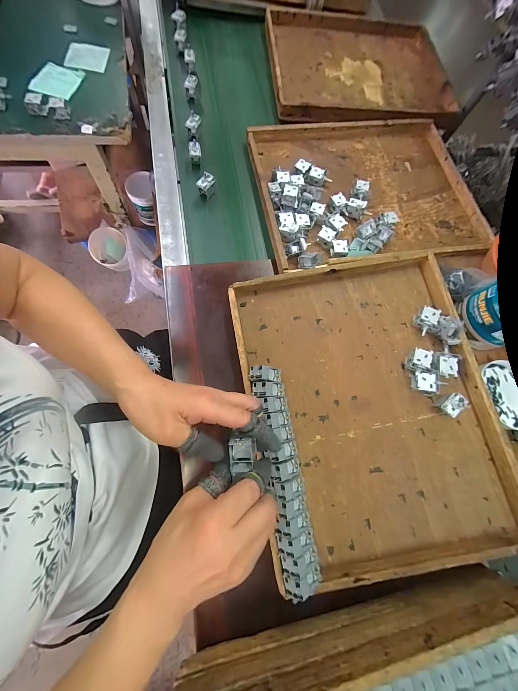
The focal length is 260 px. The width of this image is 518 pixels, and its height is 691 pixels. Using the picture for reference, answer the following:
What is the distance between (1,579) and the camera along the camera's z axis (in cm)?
16.1

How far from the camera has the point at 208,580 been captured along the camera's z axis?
20.4 cm

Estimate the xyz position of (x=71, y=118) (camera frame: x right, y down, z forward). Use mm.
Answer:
(-398, -482, 551)

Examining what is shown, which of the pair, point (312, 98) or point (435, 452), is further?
point (312, 98)

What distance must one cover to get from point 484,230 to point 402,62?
52.6 cm

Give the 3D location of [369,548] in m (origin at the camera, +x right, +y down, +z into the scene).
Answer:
(0.170, 0.311, 0.398)

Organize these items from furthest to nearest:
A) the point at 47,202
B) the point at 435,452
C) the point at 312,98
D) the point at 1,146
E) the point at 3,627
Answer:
the point at 47,202 > the point at 312,98 > the point at 1,146 > the point at 435,452 > the point at 3,627

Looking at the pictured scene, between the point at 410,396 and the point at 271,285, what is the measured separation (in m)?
0.32

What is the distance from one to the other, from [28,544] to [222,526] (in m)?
0.13

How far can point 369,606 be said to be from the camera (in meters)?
0.39

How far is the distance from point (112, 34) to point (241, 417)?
0.97 metres

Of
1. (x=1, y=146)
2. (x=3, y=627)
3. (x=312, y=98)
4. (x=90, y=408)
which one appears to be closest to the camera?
(x=3, y=627)

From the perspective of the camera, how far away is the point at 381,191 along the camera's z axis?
1.957 feet

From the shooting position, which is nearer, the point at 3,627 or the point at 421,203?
the point at 3,627

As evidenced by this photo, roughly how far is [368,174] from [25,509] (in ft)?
2.58

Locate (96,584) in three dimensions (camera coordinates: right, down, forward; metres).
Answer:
(-0.196, 0.288, 0.313)

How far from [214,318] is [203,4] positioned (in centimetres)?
85.0

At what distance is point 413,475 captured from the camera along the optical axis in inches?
16.58

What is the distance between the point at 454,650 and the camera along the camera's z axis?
293 mm

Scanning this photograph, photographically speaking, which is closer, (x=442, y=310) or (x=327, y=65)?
(x=442, y=310)

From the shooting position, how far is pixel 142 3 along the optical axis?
692 millimetres

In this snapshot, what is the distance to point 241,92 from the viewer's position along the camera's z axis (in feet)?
2.61

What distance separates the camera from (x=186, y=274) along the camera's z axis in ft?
1.69
